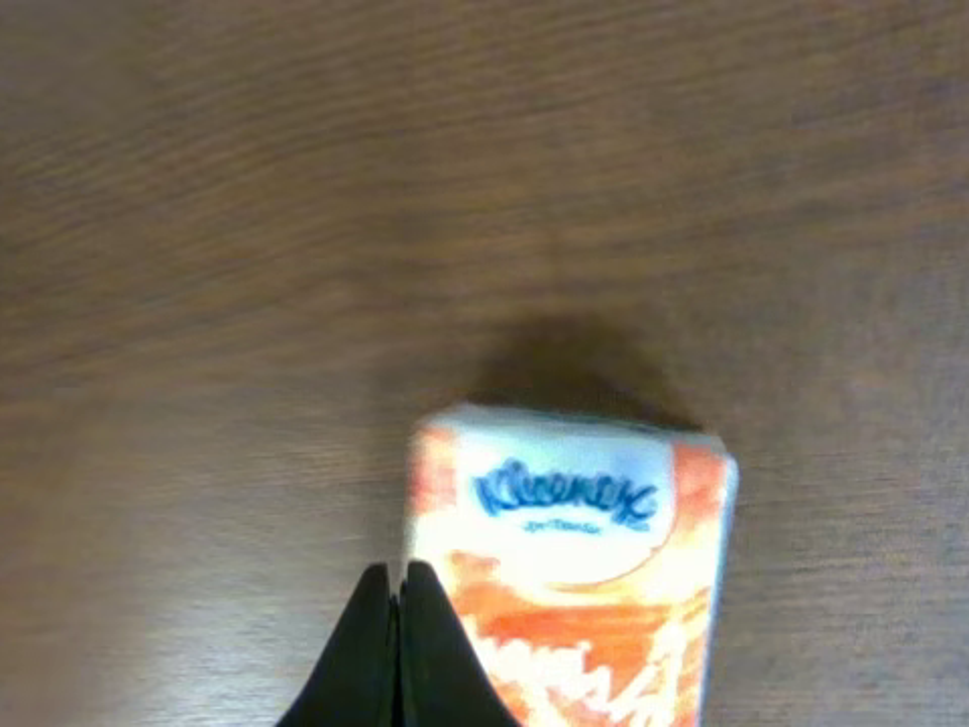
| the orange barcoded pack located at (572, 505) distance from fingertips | 3.4 cm |
